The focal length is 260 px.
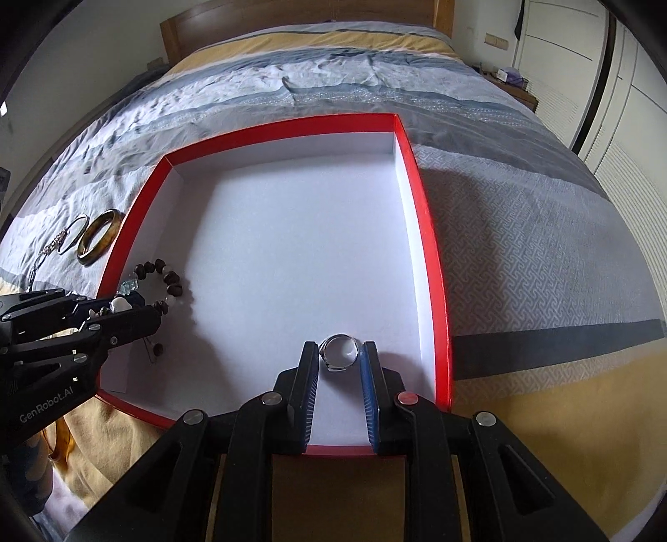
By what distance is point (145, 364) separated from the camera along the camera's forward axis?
121 mm

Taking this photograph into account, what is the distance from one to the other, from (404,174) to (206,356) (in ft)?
0.548

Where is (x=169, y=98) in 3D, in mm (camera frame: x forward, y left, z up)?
(491, 510, 558)

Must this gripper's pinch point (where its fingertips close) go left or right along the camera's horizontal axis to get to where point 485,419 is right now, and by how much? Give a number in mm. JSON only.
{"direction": "right", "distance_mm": 45}

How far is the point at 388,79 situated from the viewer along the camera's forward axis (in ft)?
1.259

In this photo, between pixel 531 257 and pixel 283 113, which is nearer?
pixel 531 257

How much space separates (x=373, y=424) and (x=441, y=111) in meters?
0.382

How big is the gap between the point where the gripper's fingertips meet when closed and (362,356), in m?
0.021

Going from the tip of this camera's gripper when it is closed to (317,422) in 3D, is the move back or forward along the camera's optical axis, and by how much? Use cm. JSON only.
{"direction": "back", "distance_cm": 2.0}

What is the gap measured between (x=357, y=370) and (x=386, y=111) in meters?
0.299

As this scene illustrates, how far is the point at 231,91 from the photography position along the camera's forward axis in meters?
0.400

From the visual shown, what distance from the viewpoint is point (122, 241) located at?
13.9cm

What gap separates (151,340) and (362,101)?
14.30 inches

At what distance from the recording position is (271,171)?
0.633 feet

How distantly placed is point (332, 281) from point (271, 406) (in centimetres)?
8.5

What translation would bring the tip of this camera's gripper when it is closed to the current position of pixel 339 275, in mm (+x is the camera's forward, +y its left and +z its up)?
(17, 1, 41)

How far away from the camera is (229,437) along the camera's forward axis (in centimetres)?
6.1

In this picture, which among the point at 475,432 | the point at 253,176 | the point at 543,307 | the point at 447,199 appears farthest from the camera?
the point at 253,176

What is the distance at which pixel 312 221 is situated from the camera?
6.54 inches

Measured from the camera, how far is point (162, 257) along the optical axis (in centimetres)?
16.1

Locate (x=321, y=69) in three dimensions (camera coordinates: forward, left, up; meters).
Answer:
(0.445, 0.042, 0.504)

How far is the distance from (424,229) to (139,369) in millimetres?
185

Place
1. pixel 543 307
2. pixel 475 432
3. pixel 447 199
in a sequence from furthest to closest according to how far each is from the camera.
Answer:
pixel 447 199, pixel 543 307, pixel 475 432

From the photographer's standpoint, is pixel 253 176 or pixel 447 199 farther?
pixel 253 176

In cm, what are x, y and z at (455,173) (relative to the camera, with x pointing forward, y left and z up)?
(18.8, -9.9, 9.4)

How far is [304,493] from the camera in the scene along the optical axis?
3.43 inches
